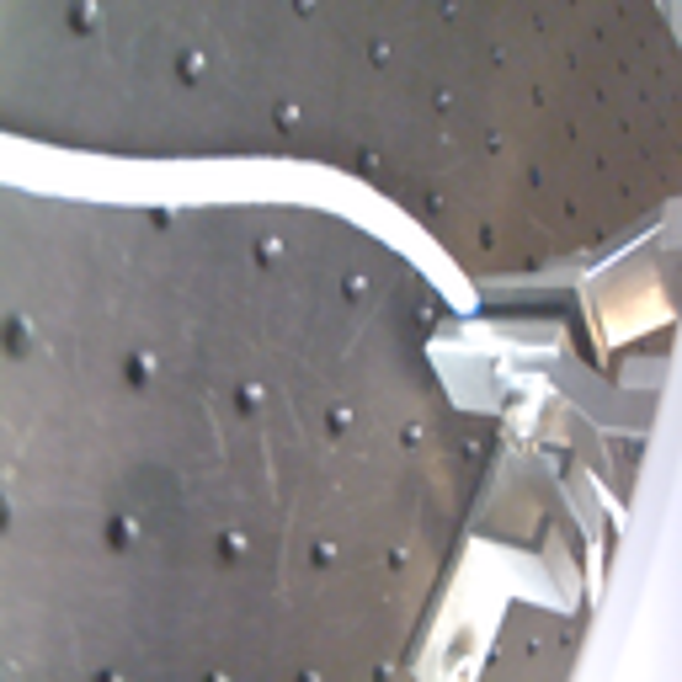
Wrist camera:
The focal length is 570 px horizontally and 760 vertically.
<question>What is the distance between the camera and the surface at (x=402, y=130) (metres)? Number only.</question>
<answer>0.151</answer>
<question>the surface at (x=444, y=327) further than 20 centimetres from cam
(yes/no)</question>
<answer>No.</answer>
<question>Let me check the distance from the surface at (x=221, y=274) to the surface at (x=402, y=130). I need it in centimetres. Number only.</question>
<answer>6.3</answer>
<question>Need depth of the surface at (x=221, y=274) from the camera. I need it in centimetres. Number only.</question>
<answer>11.8</answer>
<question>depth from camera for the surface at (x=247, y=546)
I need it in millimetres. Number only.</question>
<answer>121</answer>
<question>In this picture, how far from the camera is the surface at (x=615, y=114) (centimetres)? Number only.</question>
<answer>23.5</answer>
